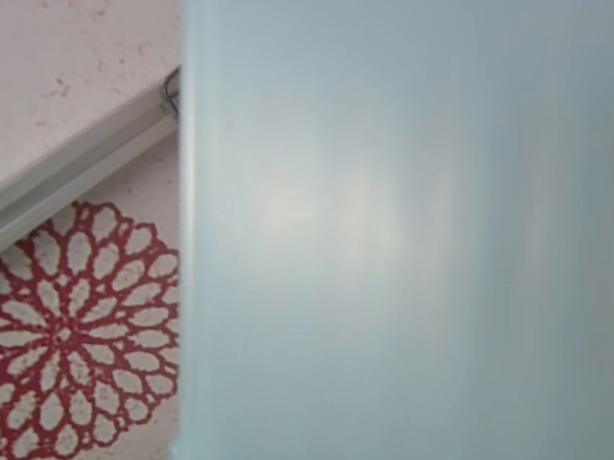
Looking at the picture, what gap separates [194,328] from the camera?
0.068m

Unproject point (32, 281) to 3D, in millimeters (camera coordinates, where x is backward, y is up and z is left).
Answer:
(-409, -40, 202)

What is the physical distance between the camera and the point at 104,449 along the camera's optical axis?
17.76 inches

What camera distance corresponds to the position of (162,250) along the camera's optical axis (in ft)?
1.474

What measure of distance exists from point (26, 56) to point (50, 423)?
10.35 inches

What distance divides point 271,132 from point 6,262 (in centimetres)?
40.3

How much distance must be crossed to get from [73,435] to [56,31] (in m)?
0.296

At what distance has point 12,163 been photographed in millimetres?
392

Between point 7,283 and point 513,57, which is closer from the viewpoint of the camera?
point 513,57

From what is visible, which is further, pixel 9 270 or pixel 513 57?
pixel 9 270

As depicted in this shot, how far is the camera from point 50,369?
424mm

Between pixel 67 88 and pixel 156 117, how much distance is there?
2.35 inches

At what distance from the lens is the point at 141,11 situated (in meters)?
0.414

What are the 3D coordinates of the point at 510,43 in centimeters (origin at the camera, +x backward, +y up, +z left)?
(-5.1, 1.9, -2.2)

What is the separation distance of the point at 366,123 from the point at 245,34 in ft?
0.056

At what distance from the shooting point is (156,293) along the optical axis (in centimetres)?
45.2

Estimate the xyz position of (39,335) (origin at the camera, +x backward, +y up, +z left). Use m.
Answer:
(-0.418, -0.081, 0.205)

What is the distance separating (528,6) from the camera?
2.01 inches

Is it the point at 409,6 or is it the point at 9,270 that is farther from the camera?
the point at 9,270

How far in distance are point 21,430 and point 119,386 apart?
7.3 centimetres

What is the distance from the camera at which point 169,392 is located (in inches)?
18.51
